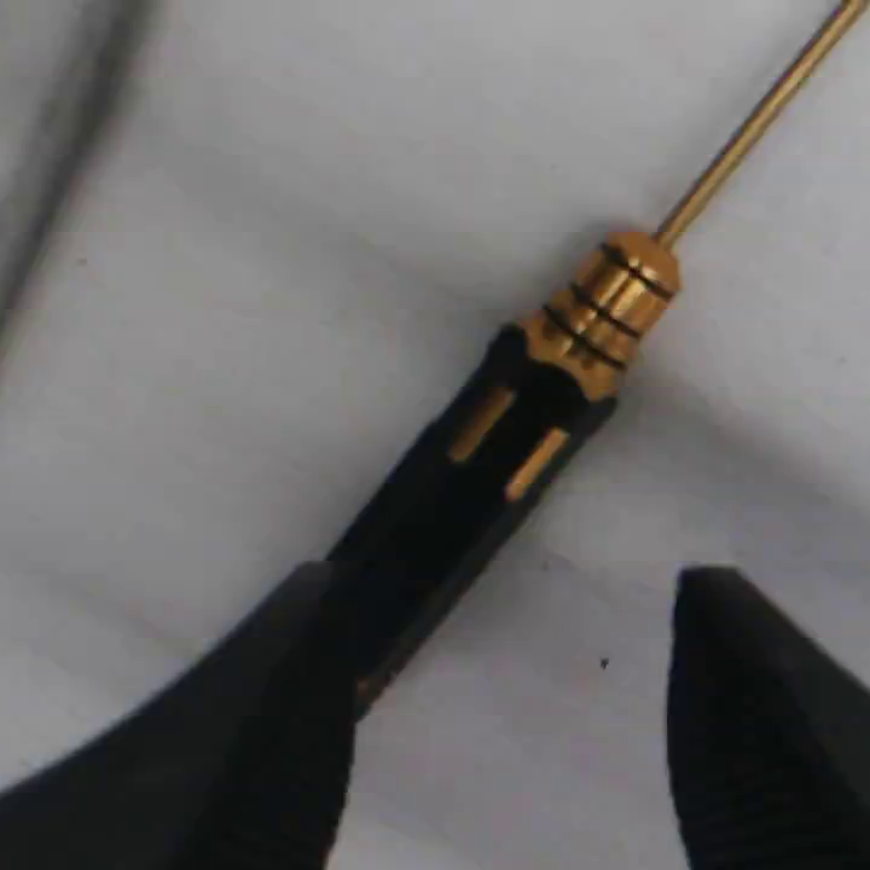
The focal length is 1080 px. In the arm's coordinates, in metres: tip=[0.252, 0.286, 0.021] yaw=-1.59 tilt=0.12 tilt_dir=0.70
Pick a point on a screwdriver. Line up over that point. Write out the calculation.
Screwdriver: at (505, 446)
Going straight down, the gripper lands at: (531, 522)
Offset right in the picture ≈ -0.002 m
Offset up in the picture ≈ 0.016 m
Picture right, in the arm's axes = (cos(yaw), sin(yaw)) = (cos(-1.59), sin(-1.59)) = (-0.019, -1.000)
Picture up, in the arm's axes = (-sin(yaw), cos(yaw)) = (1.000, -0.019)
Move = offset right × picture right + offset up × picture up = -0.002 × (-0.019, -1.000) + 0.016 × (1.000, -0.019) = (0.016, 0.002) m
Target = tip + move = (0.252, 0.286) + (0.016, 0.002) = (0.268, 0.288) m
Length of the move = √(0.016² + 0.002²) = 0.016 m
Lined up to begin with (within 0.02 m)? 0.016 < 0.02, so yes
